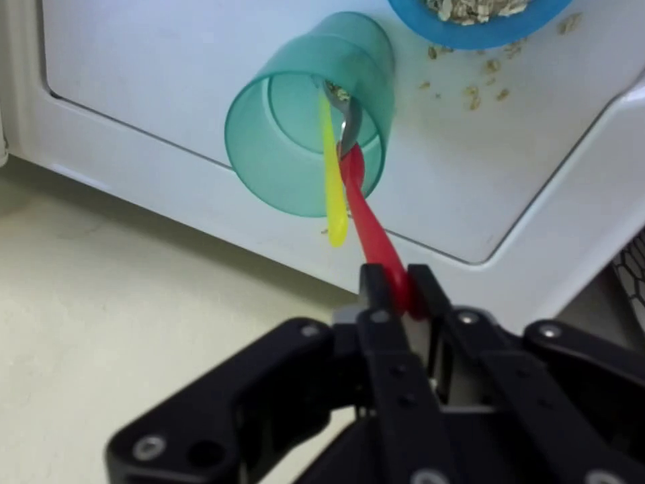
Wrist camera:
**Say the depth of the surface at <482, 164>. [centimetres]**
39.4 centimetres

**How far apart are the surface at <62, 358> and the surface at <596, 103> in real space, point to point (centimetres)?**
47.0 centimetres

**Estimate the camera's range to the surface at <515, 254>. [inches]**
17.3 inches

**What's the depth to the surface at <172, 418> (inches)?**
3.5 inches

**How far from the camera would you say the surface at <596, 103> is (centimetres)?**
35.1 centimetres

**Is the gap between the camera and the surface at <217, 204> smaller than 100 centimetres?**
Yes

